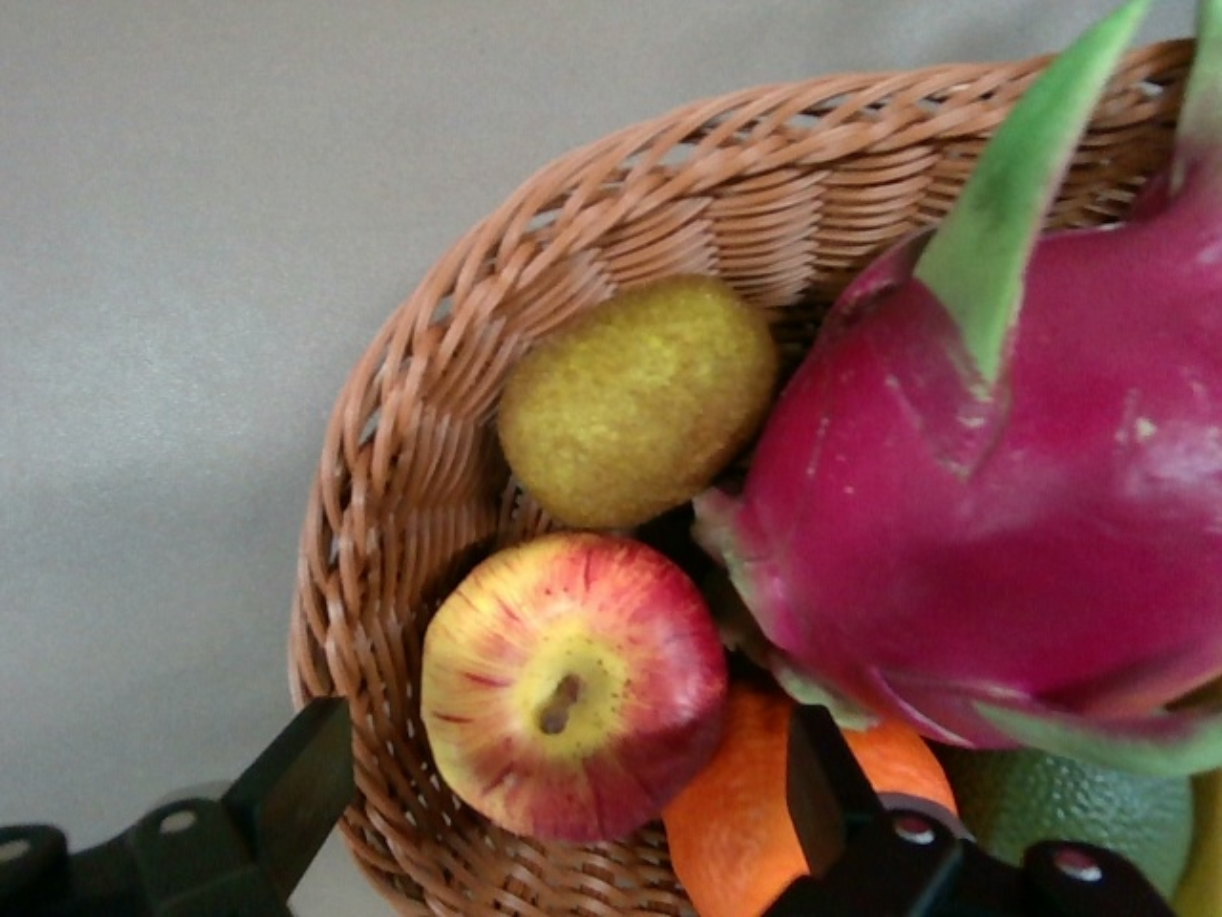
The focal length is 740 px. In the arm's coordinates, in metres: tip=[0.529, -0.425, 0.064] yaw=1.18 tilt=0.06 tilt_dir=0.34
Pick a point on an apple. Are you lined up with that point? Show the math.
Apple: pixel (568, 684)
Going straight down, the gripper lands at: (570, 746)
Gap right in the image ≈ 0.000 m
Gap up in the image ≈ 0.016 m
Image right, in the arm's axes = (cos(yaw), sin(yaw)) = (cos(1.18), sin(1.18)) = (0.381, 0.925)
Image up, in the arm's axes = (-sin(yaw), cos(yaw)) = (-0.925, 0.381)
Move = gap right × image right + gap up × image up = 0.000 × (0.381, 0.925) + 0.016 × (-0.925, 0.381) = (-0.015, 0.006) m
Goal = tip + move = (0.529, -0.425) + (-0.015, 0.006) = (0.514, -0.419) m
Distance to move = √((-0.015)² + 0.006²) = 0.016 m
Lined up (within 0.02 m)? 0.016 < 0.02, so yes
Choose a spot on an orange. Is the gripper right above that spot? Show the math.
Orange: pixel (737, 841)
Going straight down, the gripper lands at: (570, 746)
Gap right in the image ≈ 0.036 m
Gap up in the image ≈ -0.022 m
Image right, in the arm's axes = (cos(yaw), sin(yaw)) = (cos(1.18), sin(1.18)) = (0.381, 0.925)
Image up, in the arm's axes = (-sin(yaw), cos(yaw)) = (-0.925, 0.381)
Move = gap right × image right + gap up × image up = 0.036 × (0.381, 0.925) + (-0.022) × (-0.925, 0.381) = (0.034, 0.025) m
Goal = tip + move = (0.529, -0.425) + (0.034, 0.025) = (0.563, -0.400) m
Distance to move = √(0.034² + 0.025²) = 0.042 m
Lined up (within 0.02 m)? 0.042 ≥ 0.02, so no
